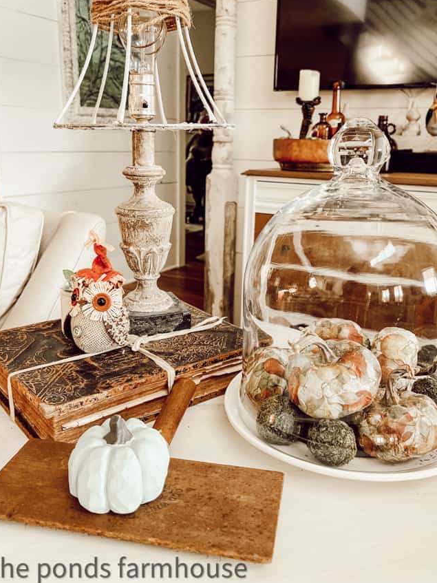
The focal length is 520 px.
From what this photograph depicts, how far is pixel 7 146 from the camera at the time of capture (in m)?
2.65

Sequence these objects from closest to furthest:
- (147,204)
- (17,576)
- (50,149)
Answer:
(17,576) → (147,204) → (50,149)

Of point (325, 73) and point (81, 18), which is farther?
point (81, 18)

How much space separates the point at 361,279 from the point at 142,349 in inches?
13.7

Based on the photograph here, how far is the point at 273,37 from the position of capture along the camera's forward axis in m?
2.59

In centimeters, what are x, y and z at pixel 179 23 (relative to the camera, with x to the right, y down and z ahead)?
(-6, -43, 82)

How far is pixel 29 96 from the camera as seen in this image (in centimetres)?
271

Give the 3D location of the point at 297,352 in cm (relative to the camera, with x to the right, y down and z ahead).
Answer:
(10, 8, 66)

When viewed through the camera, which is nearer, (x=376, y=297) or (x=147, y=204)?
(x=376, y=297)

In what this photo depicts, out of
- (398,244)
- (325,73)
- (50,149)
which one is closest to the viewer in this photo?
(398,244)

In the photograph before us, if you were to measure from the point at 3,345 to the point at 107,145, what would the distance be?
9.03ft

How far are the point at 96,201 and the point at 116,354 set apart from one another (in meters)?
2.71

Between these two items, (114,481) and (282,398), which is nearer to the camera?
(114,481)

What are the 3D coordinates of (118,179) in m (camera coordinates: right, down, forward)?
(-0.68, -0.76, 3.48)

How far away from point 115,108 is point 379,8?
5.93ft

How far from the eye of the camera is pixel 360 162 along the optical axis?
0.69 meters

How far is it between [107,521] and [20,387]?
249 millimetres

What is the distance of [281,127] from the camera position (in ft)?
7.36

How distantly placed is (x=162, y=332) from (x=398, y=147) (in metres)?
1.76

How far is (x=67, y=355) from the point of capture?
0.78 m

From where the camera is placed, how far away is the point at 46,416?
0.62 meters

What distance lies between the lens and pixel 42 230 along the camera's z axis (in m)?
1.39

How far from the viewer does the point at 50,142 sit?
9.55ft
